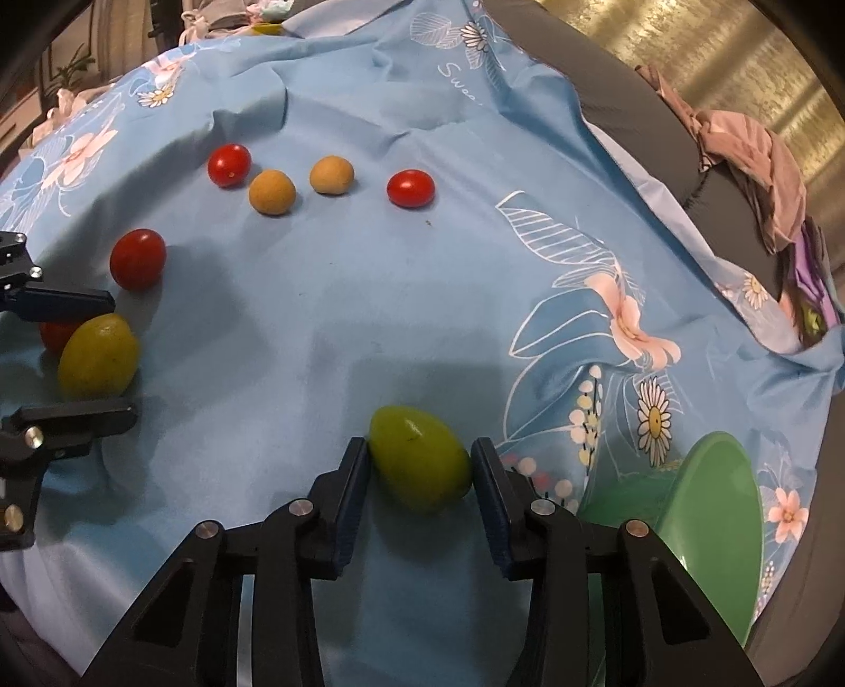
Question: Would it be incorrect to say the green mango near <421, 461> sits farther from the lens than the bright red tomato near <409, 187>?
Answer: yes

Question: If someone denied that the green mango near <421, 461> is nearer the camera than the bright red tomato near <409, 187>, would they be wrong or right?
Answer: wrong

